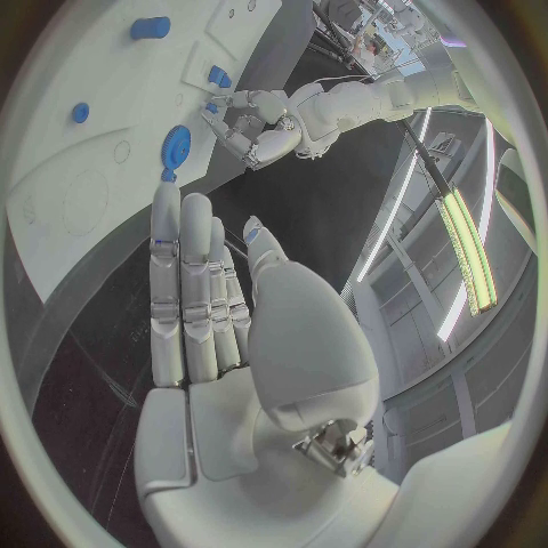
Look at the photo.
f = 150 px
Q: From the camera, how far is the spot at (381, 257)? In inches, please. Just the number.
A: 96.3
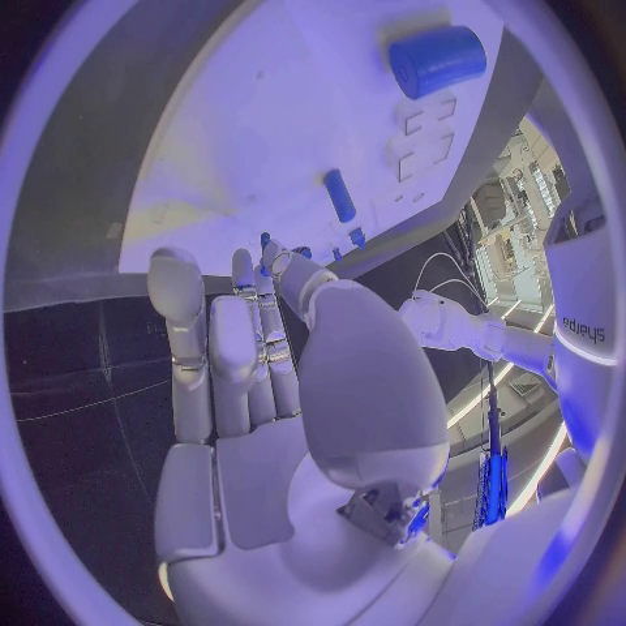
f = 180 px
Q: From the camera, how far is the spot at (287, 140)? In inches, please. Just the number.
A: 4.0
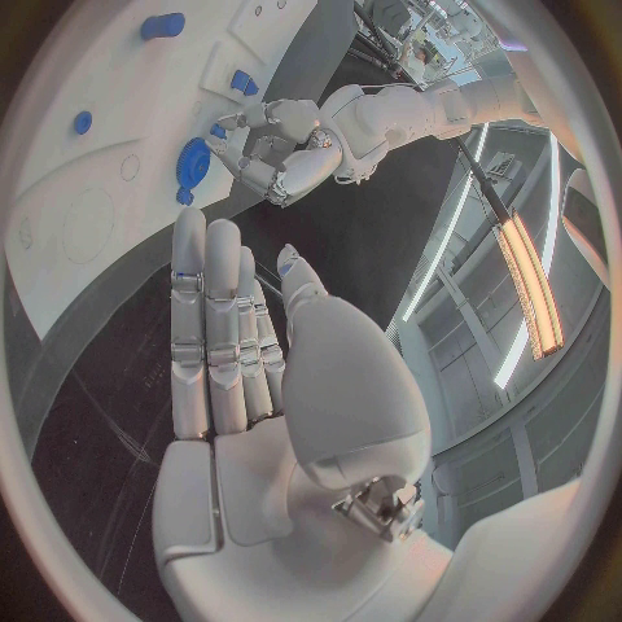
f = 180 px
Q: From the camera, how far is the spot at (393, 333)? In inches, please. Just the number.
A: 70.2
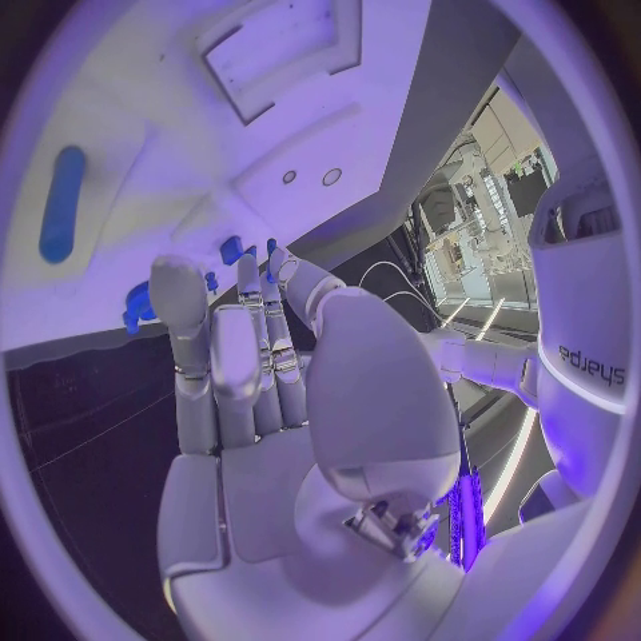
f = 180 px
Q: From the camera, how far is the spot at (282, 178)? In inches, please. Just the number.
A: 5.3
